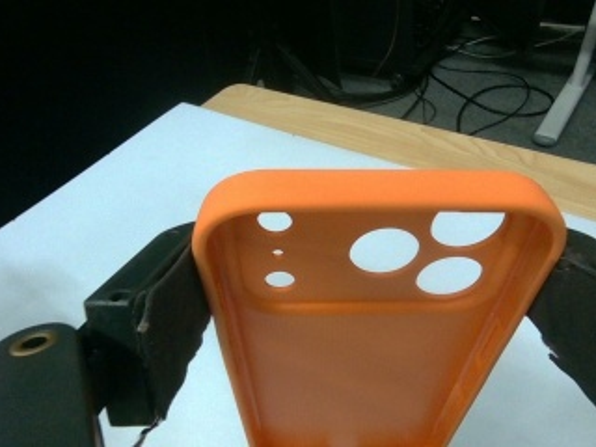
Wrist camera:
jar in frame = NO
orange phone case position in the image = x=371, y=315
